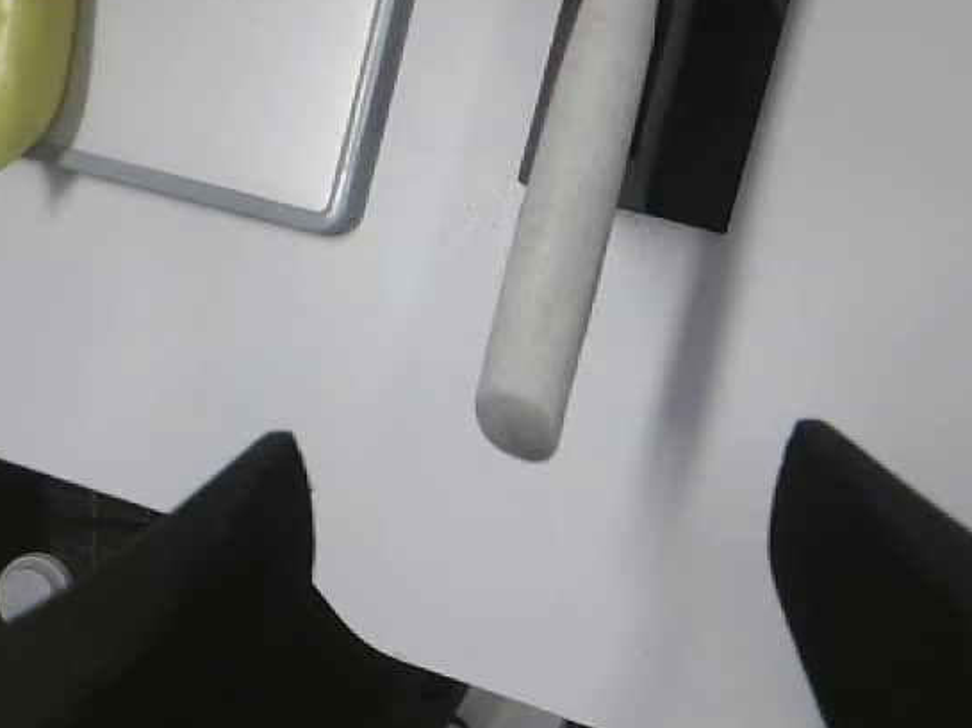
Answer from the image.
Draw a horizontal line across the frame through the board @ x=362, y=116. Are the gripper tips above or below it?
In the frame, the gripper tips are below the board @ x=362, y=116.

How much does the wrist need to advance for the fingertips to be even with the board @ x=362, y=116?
About 23.1 cm along the axis.

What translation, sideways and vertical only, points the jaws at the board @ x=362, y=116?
6.3 cm to the left and 0.5 cm up.

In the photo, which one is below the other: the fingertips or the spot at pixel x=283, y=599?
In the photo, the spot at pixel x=283, y=599 is below the fingertips.

